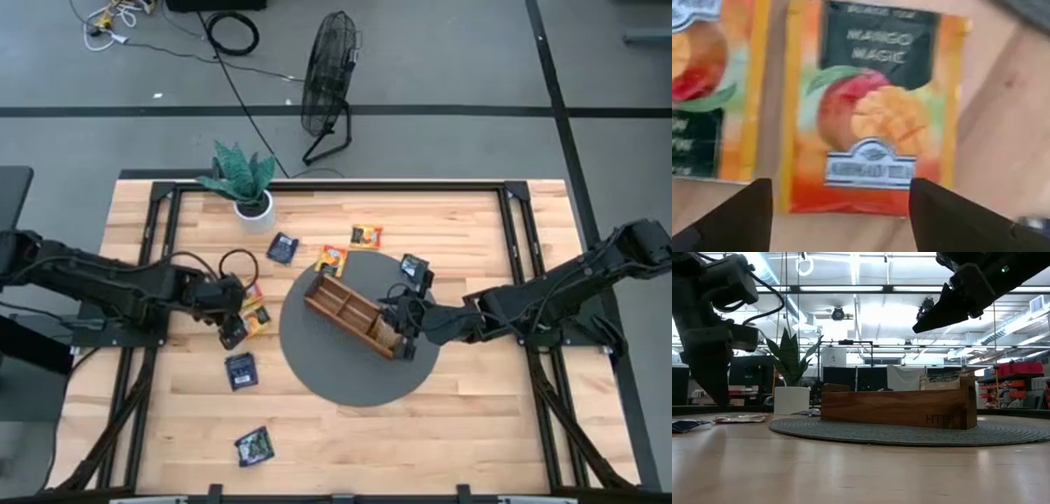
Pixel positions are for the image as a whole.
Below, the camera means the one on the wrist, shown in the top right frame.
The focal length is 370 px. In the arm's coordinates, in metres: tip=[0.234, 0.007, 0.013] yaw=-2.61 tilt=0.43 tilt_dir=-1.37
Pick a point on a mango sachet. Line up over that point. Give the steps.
Mango sachet: at (873, 107)
Spot straight below the gripper: (829, 189)
Gap right in the image ≈ 0.016 m
Gap up in the image ≈ 0.029 m
Image right, in the arm's axes = (cos(yaw), sin(yaw)) = (cos(-2.61), sin(-2.61)) = (-0.862, -0.507)
Image up, in the arm's axes = (-sin(yaw), cos(yaw)) = (0.507, -0.862)
Move = gap right × image right + gap up × image up = 0.016 × (-0.862, -0.507) + 0.029 × (0.507, -0.862) = (0.001, -0.033) m
New position = tip + move = (0.234, 0.007) + (0.001, -0.033) = (0.235, -0.026) m
Length of the move = √(0.001² + (-0.033)²) = 0.033 m
Already lined up (within 0.02 m)? 0.033 ≥ 0.02, so no
